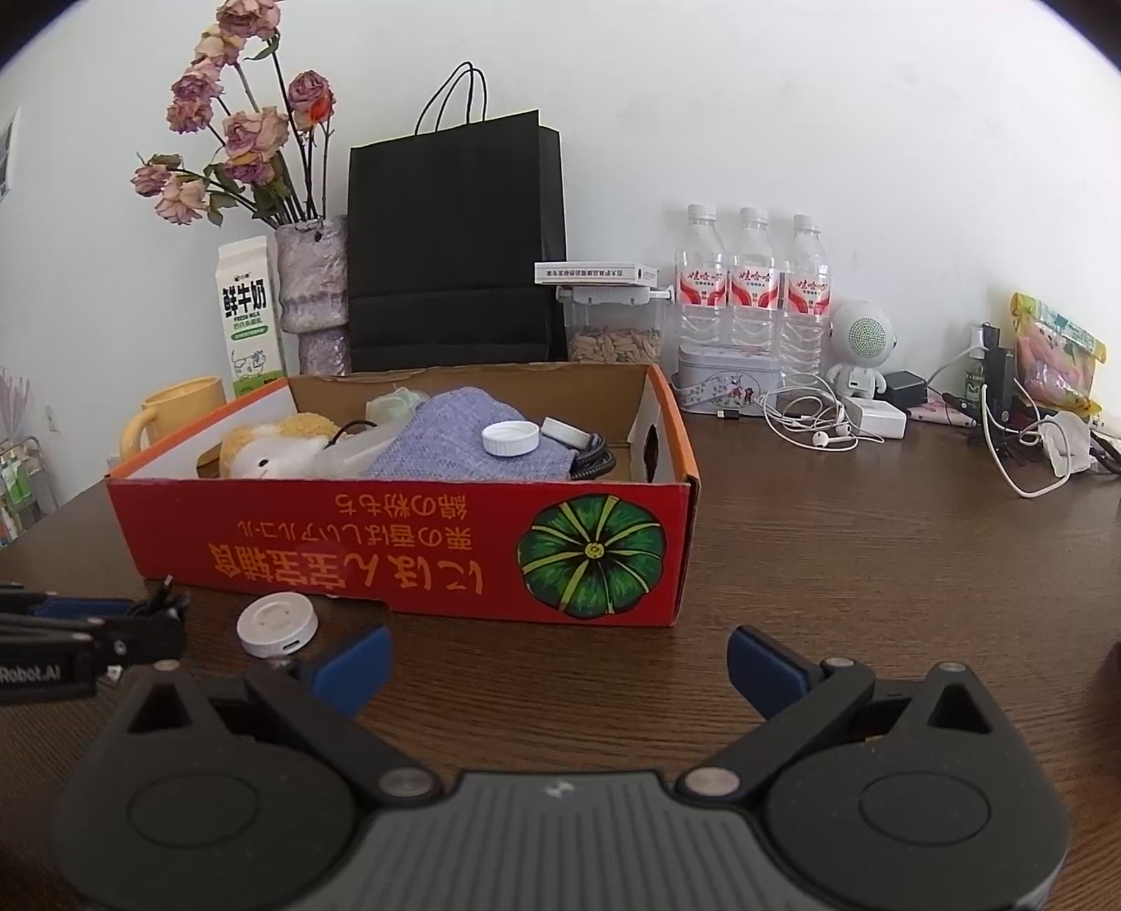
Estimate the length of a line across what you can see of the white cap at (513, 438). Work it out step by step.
True span ≈ 2.9 cm
Edges: (483, 441), (539, 436)
Span in pixels = √((539 - 483)² + (441 - 436)²) = 56 px
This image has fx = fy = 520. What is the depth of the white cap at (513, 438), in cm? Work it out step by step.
Depth = focal length · true span / span in pixels = 520 · 2.9 / 56 = 26.9 cm
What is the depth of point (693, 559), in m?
0.273
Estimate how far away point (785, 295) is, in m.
0.521
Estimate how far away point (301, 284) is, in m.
0.548
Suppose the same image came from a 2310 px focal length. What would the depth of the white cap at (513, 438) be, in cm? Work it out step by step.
Depth = focal length · true span / span in pixels = 2310 · 2.9 / 56 = 119.6 cm
